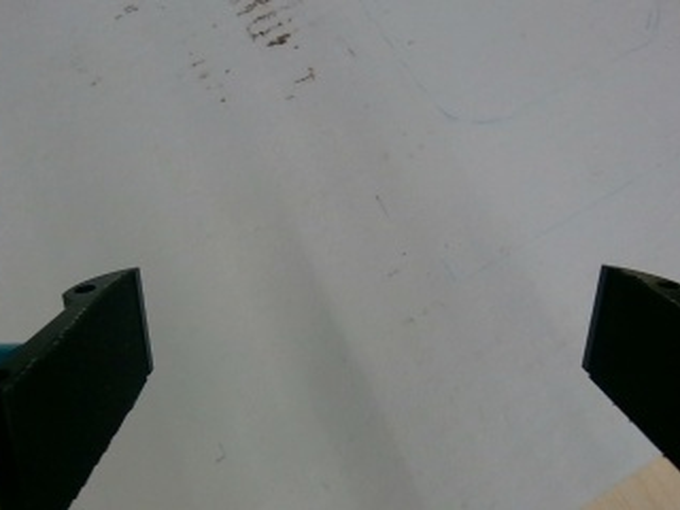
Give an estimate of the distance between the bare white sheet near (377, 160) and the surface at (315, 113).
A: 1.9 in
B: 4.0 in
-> A
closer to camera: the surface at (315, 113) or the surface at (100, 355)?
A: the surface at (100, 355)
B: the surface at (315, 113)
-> A
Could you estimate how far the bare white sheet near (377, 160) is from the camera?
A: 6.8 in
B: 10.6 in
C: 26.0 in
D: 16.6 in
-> B
